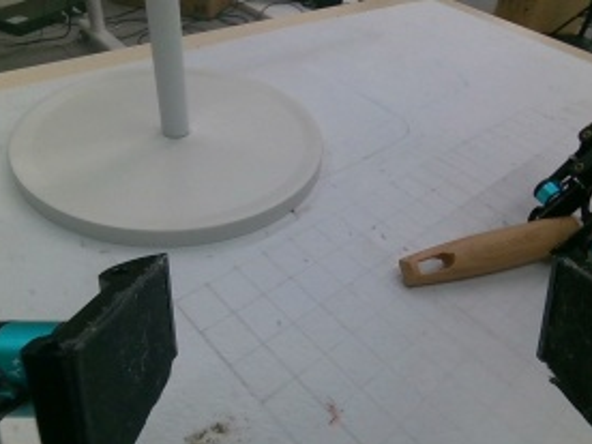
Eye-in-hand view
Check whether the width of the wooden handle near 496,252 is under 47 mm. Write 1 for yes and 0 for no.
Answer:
1
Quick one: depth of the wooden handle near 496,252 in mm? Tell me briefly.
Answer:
About 273 mm from the camera.
